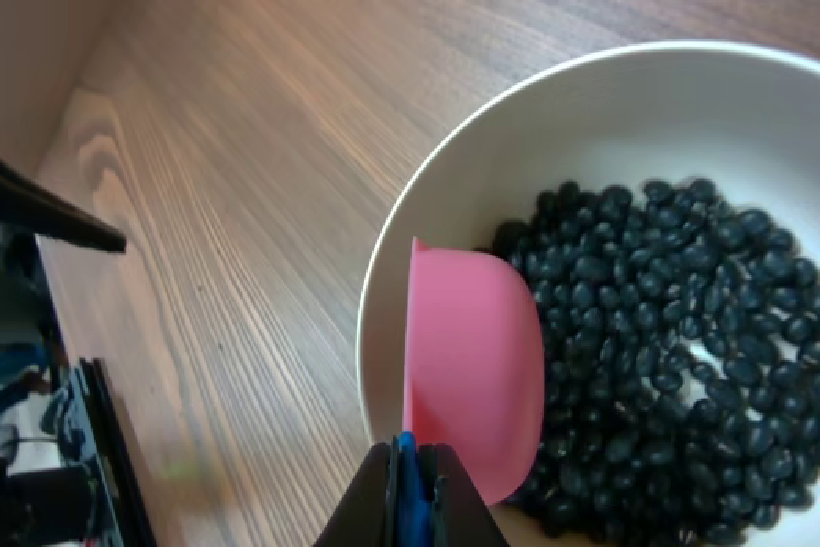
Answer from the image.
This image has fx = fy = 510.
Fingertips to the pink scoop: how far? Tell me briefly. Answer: Approximately 3.9 cm.
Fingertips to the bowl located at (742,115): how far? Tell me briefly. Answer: Approximately 13.7 cm.
